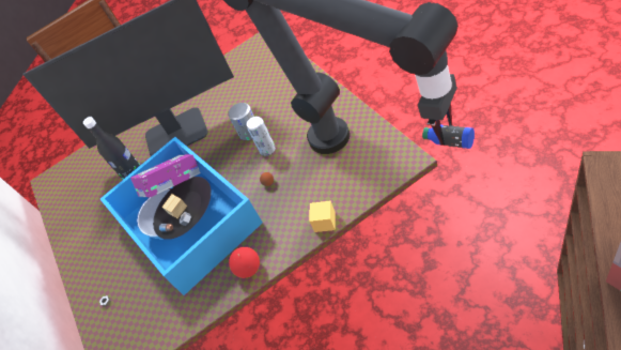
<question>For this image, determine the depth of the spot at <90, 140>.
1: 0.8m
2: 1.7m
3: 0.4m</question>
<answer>2</answer>
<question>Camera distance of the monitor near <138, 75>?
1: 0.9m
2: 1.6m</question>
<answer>2</answer>
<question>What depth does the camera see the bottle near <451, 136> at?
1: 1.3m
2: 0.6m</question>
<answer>1</answer>
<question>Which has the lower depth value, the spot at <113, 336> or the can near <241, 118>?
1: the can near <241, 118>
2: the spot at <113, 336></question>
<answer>2</answer>
